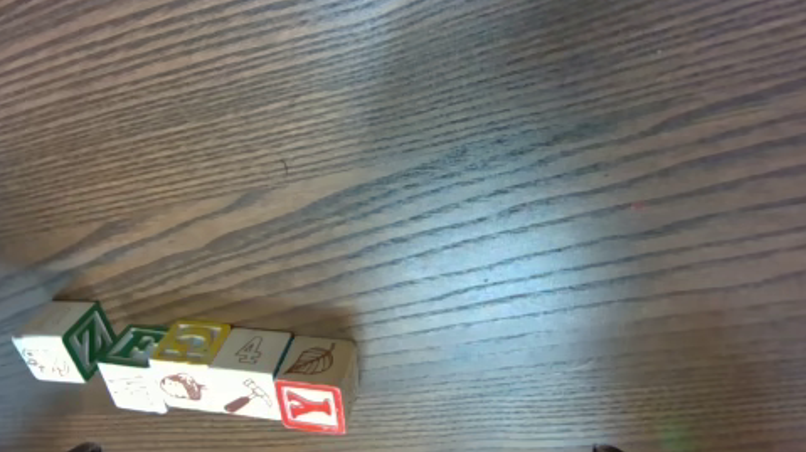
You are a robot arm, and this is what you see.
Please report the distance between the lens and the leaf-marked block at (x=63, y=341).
0.260 meters
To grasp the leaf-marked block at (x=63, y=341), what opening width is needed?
0.048 meters
